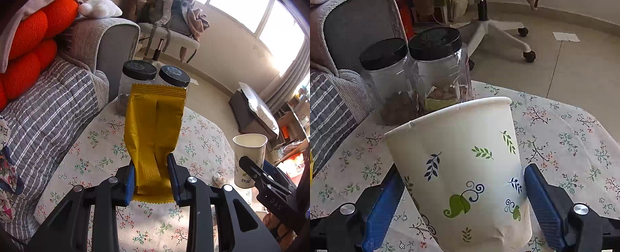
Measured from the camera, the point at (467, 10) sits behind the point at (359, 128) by 1155 mm.
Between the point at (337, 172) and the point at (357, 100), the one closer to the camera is the point at (337, 172).
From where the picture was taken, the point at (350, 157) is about 373 mm away.
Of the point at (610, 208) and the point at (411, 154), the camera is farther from the point at (610, 208).
